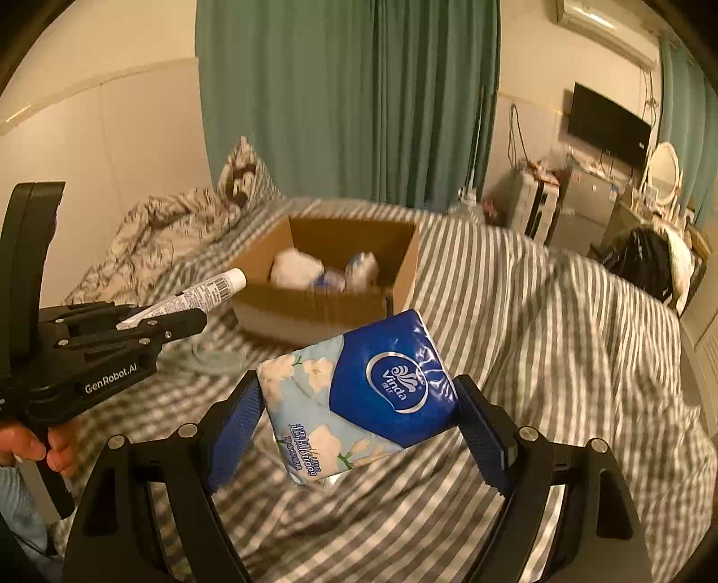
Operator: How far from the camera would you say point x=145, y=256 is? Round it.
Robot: approx. 44 centimeters
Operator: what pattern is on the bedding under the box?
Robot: a grey and white check
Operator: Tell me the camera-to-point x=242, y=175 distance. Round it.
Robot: approx. 55 centimeters
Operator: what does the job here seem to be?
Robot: moving items to or from a cardboard box
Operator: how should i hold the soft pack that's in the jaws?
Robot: grip it gently from both sides so you don't crush or tear the wrapper.
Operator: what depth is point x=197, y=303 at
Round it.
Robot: approx. 18 centimeters
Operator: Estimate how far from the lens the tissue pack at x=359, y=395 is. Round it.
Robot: approx. 9 centimeters
